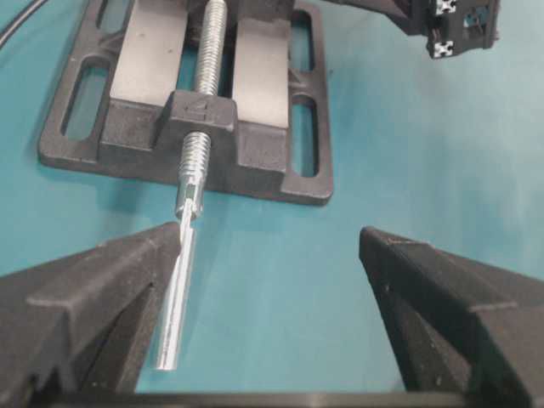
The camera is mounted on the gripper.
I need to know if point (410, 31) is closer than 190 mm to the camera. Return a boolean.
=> false
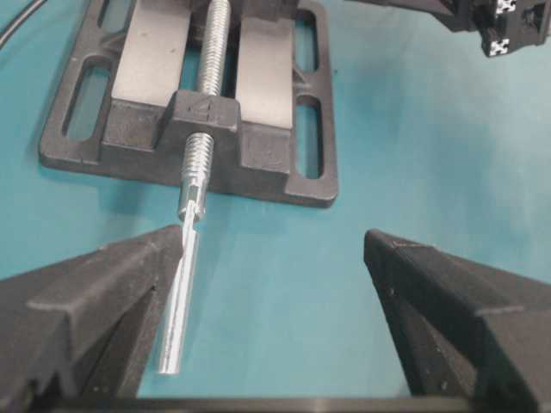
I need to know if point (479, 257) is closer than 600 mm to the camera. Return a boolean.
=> true
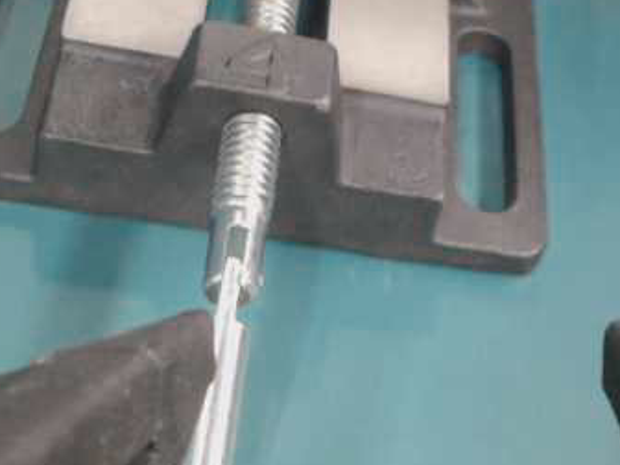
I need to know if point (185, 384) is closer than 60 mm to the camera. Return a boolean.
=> false
